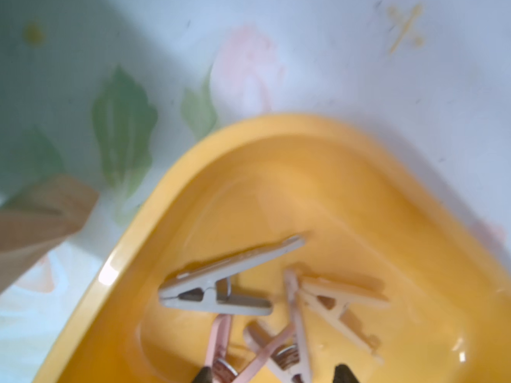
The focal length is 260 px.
> Panning which way, right or left, would bring the yellow tub seen at (484, 379) through the centre of the view before it exits?
right
> In a list sorted by increasing x-coordinate, would an object exactly at the image centre come before or after the yellow tub seen at (484, 379)?
before
> If a waterline drawn on the image rose steadily from its bottom edge, which of the grey clothespin seen at (189, 291) or the pale pink plastic spring clothespin seen at (230, 381) would it reach first?
the pale pink plastic spring clothespin
